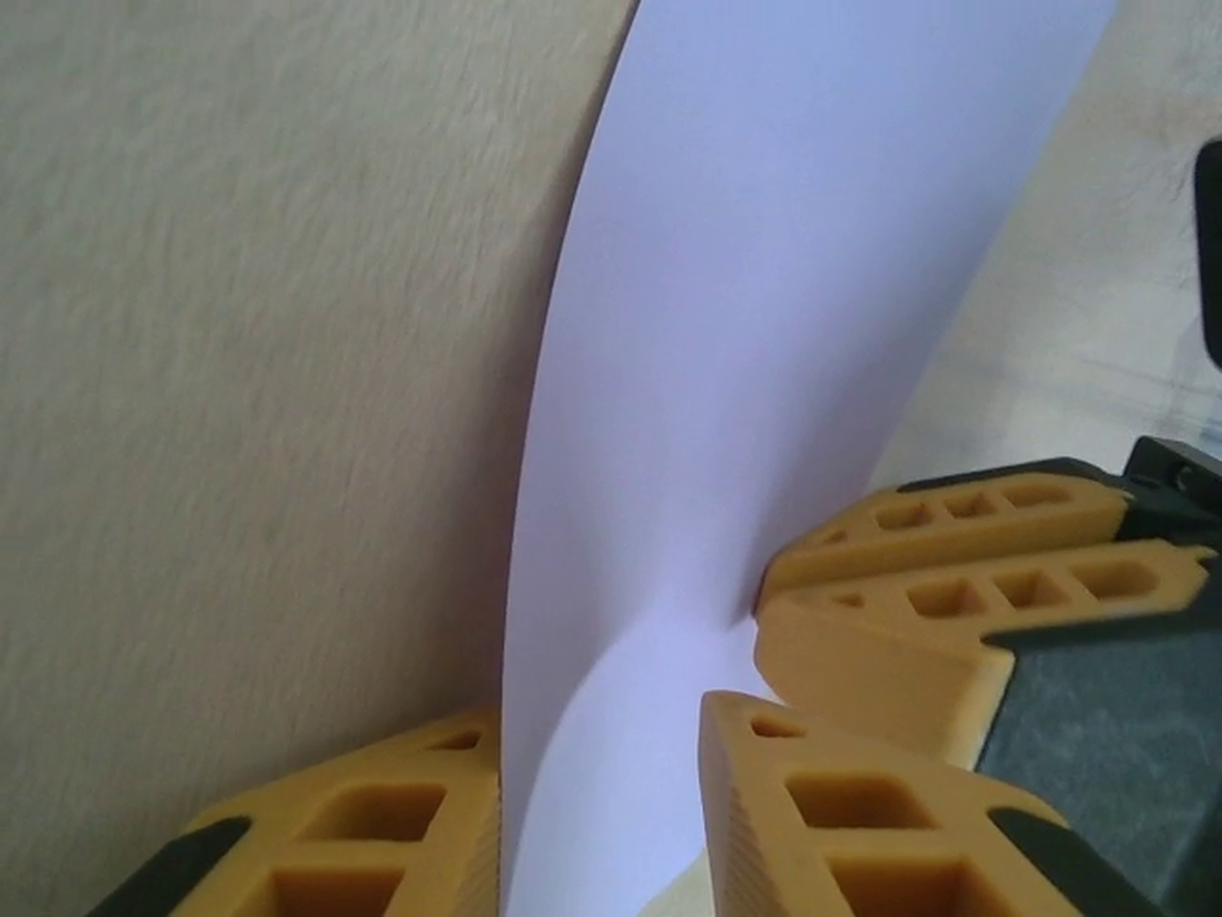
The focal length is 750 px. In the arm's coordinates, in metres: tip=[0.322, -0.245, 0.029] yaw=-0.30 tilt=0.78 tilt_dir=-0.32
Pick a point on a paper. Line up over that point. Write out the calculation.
Paper: at (808, 167)
Where the gripper would land: (555, 683)
Offset right in the image ≈ 0.048 m
Offset up in the image ≈ 0.062 m
Image right, in the arm's axes = (cos(yaw), sin(yaw)) = (cos(-0.30), sin(-0.30)) = (0.955, -0.296)
Image up, in the arm's axes = (-sin(yaw), cos(yaw)) = (0.296, 0.955)
Move = offset right × image right + offset up × image up = 0.048 × (0.955, -0.296) + 0.062 × (0.296, 0.955) = (0.064, 0.045) m
Goal = tip + move = (0.322, -0.245) + (0.064, 0.045) = (0.386, -0.200) m
Length of the move = √(0.064² + 0.045²) = 0.078 m
Lined up before the move (within 0.02 m)? 0.078 ≥ 0.02, so no
